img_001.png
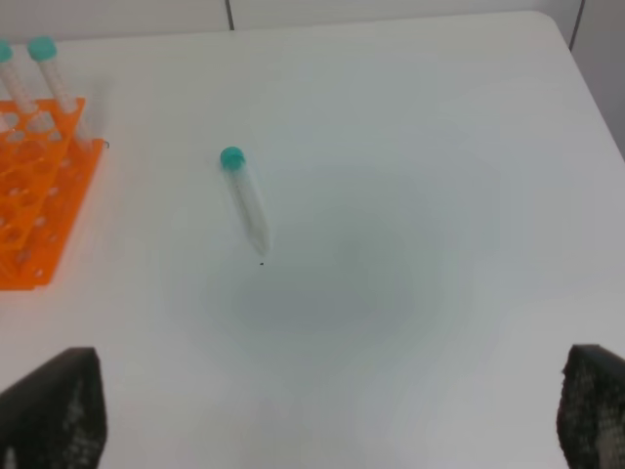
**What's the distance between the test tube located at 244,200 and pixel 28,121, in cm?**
Somewhere around 19.4 cm.

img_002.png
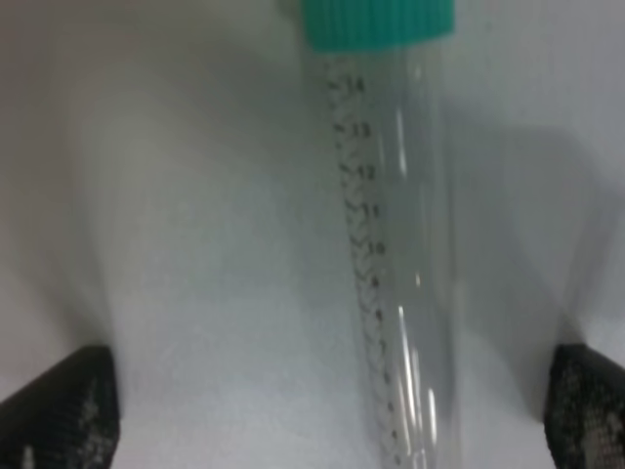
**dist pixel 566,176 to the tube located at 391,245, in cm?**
It's about 3.4 cm.

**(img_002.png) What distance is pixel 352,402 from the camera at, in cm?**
Depth: 12.4 cm.

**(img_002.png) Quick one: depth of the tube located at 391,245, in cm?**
Around 11.0 cm.

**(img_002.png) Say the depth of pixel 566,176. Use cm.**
Depth: 10.7 cm.

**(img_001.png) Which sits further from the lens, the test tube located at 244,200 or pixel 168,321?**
My answer is the test tube located at 244,200.

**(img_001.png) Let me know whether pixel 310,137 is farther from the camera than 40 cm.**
Yes

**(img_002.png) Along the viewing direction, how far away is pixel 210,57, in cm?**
Approximately 9.9 cm.

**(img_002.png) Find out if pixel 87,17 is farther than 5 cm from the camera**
Yes

